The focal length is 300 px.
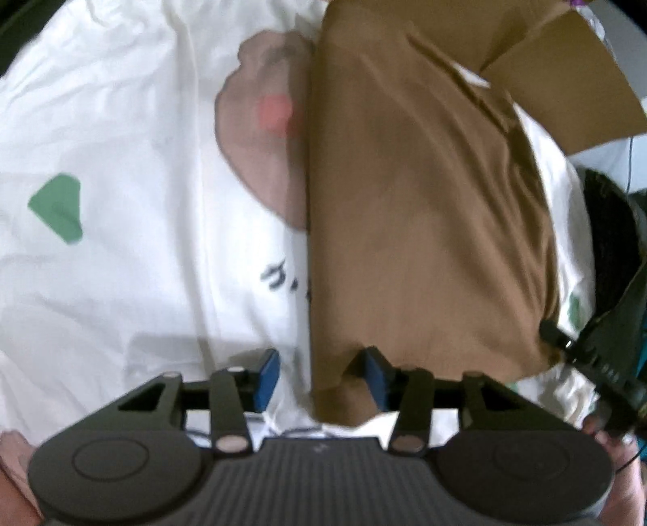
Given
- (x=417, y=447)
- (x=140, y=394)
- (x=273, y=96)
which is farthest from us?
(x=273, y=96)

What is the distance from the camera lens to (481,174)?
0.221 meters

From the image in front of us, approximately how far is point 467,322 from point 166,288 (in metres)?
0.200

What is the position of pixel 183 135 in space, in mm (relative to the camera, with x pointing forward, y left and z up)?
(151, 86, 89)

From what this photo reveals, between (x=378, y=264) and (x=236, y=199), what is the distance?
0.295 feet

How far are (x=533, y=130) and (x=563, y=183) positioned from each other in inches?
3.60

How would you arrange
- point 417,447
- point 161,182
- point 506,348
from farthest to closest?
point 506,348
point 161,182
point 417,447

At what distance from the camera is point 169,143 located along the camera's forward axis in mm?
147

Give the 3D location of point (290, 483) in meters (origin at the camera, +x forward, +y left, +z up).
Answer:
(0.048, 0.007, -0.038)

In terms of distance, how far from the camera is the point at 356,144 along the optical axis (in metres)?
0.174

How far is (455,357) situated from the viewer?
196 millimetres

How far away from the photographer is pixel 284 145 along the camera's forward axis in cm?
17.5

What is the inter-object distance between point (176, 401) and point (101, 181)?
5.43 inches

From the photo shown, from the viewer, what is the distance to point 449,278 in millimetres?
199

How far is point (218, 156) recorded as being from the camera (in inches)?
6.24

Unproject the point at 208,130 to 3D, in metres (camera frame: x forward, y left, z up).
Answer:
(0.158, 0.072, 0.094)

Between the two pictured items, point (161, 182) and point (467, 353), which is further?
point (467, 353)

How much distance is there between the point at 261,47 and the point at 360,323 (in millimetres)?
218

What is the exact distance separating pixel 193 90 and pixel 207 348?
0.165 meters

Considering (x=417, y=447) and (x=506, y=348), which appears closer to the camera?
(x=417, y=447)

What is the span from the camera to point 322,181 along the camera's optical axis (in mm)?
167

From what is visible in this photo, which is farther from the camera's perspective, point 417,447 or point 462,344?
point 462,344

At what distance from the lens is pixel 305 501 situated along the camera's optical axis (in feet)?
0.141
